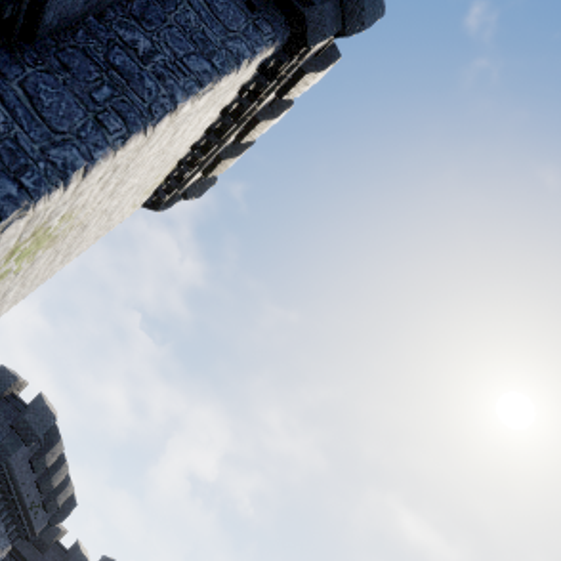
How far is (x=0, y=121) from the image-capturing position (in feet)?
30.0

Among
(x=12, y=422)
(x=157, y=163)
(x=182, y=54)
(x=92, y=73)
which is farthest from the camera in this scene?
(x=12, y=422)

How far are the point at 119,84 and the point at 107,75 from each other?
27 cm

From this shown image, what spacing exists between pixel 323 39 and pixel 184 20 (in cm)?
376

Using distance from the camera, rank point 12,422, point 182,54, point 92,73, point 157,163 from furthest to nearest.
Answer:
1. point 12,422
2. point 157,163
3. point 182,54
4. point 92,73

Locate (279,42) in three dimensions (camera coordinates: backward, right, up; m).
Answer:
(-13.72, -0.04, 5.64)

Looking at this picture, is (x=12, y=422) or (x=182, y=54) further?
(x=12, y=422)

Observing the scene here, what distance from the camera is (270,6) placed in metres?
13.5

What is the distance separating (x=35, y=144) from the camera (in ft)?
30.7

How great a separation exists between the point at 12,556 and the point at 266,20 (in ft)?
148

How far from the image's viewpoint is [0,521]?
34075mm

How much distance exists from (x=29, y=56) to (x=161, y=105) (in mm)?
2529

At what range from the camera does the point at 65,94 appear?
9.93 meters

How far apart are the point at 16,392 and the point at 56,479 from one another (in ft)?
19.3

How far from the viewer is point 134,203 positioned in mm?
18592

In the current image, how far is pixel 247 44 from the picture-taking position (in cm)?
1273

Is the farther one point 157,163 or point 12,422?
point 12,422

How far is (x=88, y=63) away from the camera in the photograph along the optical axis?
34.0 feet

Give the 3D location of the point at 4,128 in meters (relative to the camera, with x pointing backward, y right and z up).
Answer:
(-9.15, -4.46, 2.44)

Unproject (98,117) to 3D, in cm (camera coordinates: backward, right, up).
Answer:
(-1015, -323, 288)

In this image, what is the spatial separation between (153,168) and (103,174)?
4.38 meters

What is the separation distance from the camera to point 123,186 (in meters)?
14.0

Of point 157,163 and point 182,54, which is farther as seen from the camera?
point 157,163
